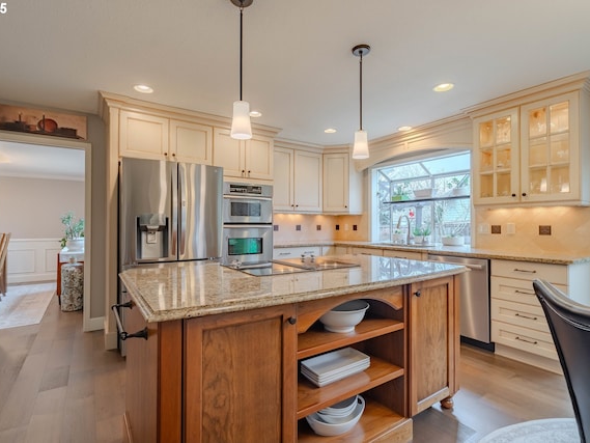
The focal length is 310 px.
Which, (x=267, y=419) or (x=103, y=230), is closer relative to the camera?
(x=267, y=419)

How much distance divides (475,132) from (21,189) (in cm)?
843

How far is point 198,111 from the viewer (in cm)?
332

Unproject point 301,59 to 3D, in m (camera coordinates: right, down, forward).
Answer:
(0.05, -1.19, 2.30)

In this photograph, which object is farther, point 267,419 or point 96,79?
point 96,79

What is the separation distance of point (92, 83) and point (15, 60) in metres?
0.50

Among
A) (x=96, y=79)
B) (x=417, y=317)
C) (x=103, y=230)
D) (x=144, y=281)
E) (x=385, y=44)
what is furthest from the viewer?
(x=103, y=230)

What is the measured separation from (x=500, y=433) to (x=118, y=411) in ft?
7.47

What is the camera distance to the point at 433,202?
4171mm

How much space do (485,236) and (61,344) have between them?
14.8 ft

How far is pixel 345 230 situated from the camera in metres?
5.21

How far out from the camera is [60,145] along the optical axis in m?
3.33

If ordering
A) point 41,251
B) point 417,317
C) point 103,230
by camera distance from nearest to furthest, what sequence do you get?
1. point 417,317
2. point 103,230
3. point 41,251

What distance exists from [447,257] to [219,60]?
8.93 ft

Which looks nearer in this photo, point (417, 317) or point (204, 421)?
point (204, 421)

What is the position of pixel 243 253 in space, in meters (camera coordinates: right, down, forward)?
(-0.58, 0.36, 3.50)

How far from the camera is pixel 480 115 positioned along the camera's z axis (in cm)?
322

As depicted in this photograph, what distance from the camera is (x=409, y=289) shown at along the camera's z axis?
1694 mm

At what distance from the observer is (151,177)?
2.86 metres

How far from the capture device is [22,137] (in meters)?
3.12

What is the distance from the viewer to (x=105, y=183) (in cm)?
349

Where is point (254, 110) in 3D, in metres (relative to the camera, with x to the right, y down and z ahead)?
(-0.43, -1.18, 3.32)

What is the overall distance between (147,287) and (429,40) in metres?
2.23
